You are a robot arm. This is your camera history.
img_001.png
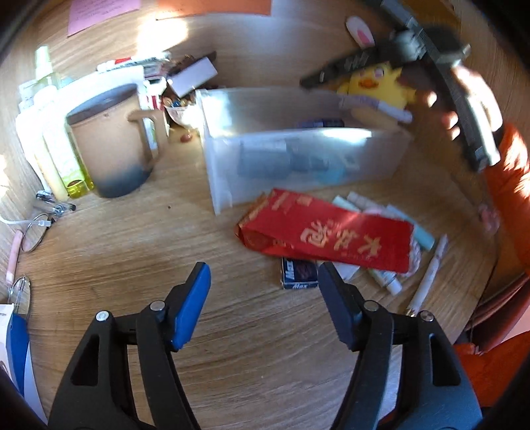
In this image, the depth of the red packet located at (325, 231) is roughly 14 cm.
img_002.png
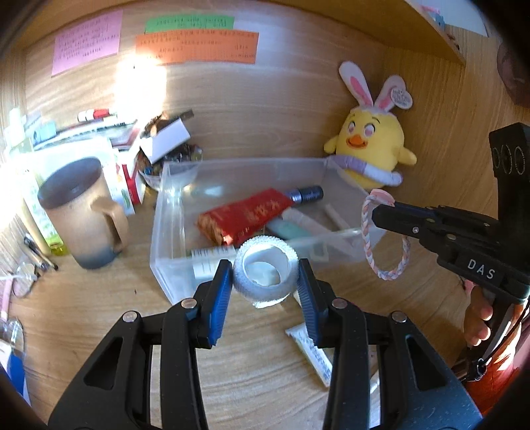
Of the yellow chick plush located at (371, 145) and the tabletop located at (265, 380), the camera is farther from the yellow chick plush.
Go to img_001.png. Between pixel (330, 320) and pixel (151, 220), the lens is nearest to pixel (330, 320).
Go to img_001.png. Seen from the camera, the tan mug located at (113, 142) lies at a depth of 15 cm.
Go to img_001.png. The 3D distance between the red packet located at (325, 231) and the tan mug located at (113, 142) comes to 21 cm.
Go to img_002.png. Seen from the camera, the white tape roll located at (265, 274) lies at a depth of 12 cm.
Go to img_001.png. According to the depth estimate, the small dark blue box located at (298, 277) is 14 cm from the camera.
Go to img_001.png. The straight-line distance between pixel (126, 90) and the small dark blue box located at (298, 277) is 24 cm.
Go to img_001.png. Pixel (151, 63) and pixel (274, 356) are 32 cm apart.
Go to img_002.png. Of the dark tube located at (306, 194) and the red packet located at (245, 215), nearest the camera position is the red packet.
